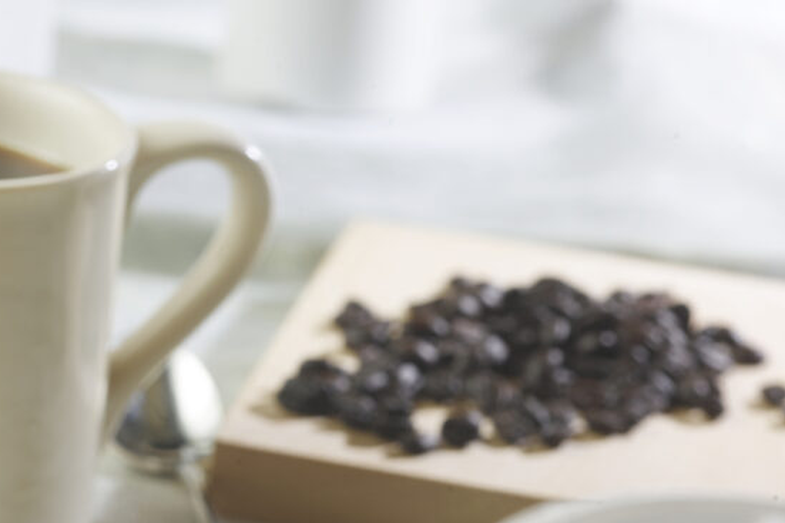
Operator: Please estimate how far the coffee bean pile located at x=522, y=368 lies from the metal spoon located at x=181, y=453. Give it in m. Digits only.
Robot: 0.095
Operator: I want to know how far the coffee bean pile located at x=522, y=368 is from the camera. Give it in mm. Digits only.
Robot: 676
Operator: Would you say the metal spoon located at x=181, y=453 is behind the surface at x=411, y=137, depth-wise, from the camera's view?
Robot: No.
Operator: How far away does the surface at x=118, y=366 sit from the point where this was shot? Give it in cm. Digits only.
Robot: 59.0
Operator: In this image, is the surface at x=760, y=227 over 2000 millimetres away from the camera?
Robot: No.
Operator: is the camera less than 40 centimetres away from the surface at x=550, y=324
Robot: No.
